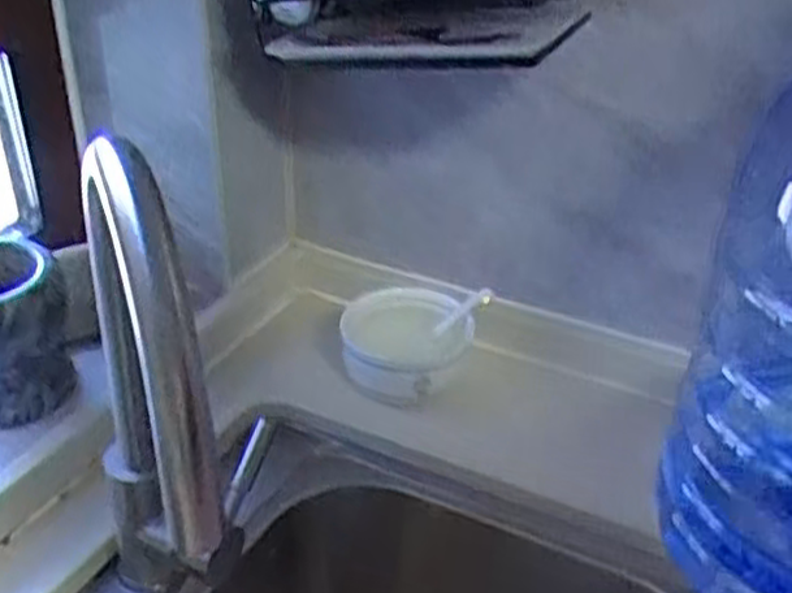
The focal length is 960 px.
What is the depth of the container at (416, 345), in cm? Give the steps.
Endpoints: (338, 329), (475, 329)
Physical size ≈ 12.0 cm
Size in the image = 475 − 338 = 137 px
Distance = focal length × physical size ÷ size in the image = 960 × 12.0 ÷ 137 = 84.1 cm
